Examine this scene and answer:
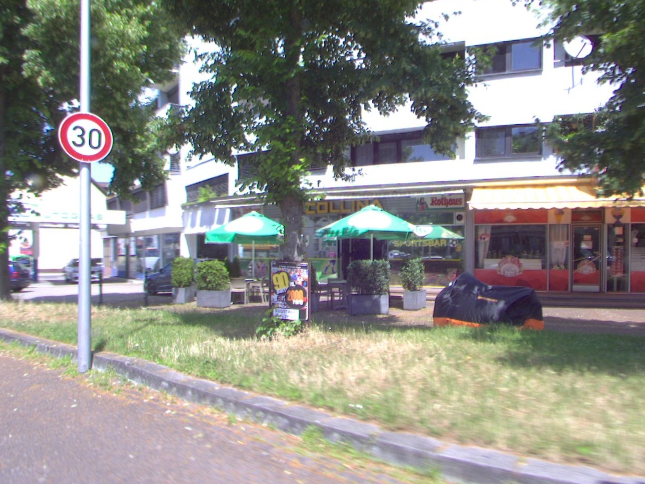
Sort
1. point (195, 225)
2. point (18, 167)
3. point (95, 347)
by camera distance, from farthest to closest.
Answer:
point (195, 225) → point (18, 167) → point (95, 347)

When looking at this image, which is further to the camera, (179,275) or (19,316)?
(179,275)

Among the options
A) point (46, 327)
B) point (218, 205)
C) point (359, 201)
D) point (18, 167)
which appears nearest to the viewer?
point (46, 327)

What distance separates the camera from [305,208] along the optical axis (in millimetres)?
7858

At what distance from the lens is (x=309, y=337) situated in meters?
7.75

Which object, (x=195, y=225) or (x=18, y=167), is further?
(x=195, y=225)

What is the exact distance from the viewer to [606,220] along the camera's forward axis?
50.7 feet

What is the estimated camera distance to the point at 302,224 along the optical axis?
796 centimetres

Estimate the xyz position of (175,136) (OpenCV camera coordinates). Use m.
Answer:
(-2.57, -1.79, 9.25)

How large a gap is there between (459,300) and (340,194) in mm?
9520

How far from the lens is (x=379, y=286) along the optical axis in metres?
13.0

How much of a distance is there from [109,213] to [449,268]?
75.9 feet

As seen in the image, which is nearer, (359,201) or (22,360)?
(22,360)

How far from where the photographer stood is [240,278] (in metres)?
18.8

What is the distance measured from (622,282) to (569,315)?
4.37 m

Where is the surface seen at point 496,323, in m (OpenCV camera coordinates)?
(2.98, 1.33, 8.57)

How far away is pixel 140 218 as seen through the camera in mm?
32232

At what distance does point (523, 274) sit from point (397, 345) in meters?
10.5

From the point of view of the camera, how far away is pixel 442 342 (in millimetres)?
6994

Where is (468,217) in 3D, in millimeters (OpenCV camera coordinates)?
(4907, -772, 16922)

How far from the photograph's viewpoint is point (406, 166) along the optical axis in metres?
17.8

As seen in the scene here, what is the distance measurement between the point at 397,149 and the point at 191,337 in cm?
1341

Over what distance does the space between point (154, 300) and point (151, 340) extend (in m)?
10.7
